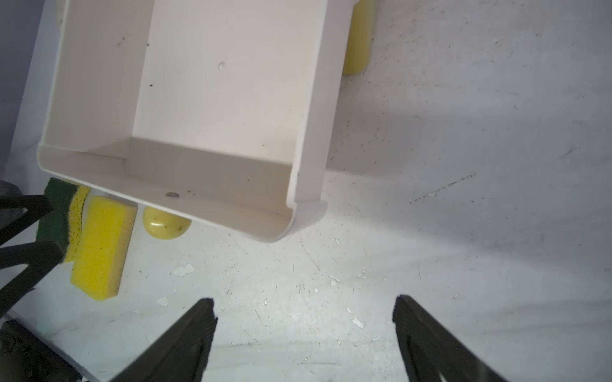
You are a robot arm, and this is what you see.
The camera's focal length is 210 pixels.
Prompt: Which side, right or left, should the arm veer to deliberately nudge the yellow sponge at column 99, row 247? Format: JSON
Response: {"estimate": "left"}

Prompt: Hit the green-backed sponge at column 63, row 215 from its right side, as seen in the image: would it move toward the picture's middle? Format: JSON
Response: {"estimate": "no"}

